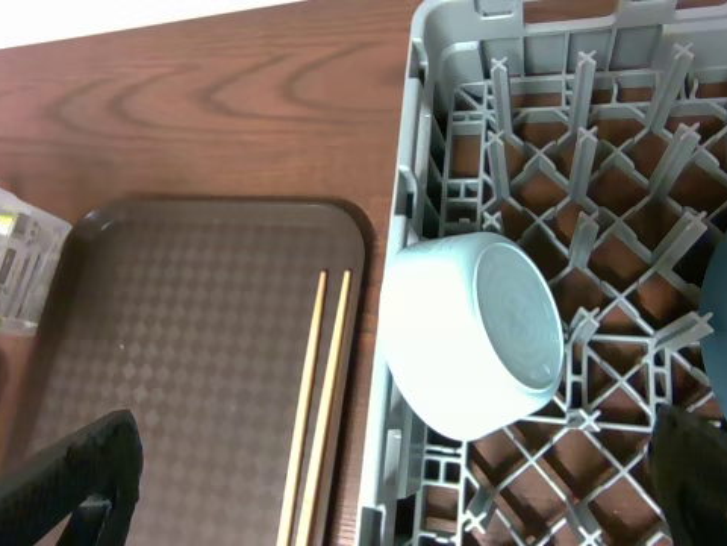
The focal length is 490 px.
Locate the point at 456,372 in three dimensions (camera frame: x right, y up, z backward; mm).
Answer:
(46, -48, -236)

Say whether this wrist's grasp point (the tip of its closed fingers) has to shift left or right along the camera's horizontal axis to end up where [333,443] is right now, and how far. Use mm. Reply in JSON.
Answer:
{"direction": "left", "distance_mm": 27}

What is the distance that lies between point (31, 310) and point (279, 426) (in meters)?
0.261

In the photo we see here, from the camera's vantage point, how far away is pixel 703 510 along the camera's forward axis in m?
0.076

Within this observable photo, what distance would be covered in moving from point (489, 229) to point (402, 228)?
0.334 ft

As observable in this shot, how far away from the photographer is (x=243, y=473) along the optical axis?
0.377m

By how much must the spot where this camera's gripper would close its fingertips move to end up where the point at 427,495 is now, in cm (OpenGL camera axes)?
(3.7, -11.4, -23.2)

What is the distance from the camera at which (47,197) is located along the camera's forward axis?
1.743ft

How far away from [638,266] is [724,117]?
12.4 centimetres

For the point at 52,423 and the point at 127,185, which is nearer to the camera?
the point at 52,423

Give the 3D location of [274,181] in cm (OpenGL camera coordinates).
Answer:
(-7.8, 8.2, -44.6)

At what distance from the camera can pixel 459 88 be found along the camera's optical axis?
0.391 metres

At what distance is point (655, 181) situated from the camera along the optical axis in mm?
308

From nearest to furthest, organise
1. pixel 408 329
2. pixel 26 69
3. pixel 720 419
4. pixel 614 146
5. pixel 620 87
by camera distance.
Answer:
pixel 408 329, pixel 720 419, pixel 614 146, pixel 620 87, pixel 26 69

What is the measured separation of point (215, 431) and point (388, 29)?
38.2 cm

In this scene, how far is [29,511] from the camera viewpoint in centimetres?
6.8

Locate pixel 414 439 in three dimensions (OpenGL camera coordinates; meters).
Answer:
(0.033, -0.104, -0.308)

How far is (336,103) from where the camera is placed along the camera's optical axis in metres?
0.449

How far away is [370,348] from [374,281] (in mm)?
52

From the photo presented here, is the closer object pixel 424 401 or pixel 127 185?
pixel 424 401

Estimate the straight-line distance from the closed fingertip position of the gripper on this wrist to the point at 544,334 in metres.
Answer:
0.192

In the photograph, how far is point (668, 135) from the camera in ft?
1.091

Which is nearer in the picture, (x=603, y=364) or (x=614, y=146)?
(x=603, y=364)

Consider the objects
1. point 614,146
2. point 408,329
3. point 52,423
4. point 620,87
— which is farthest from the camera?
point 52,423

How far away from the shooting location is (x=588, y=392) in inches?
12.09

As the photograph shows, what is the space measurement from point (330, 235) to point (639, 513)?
0.950 ft

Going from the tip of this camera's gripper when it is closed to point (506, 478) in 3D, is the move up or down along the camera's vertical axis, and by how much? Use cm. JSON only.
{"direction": "down", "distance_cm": 9.5}
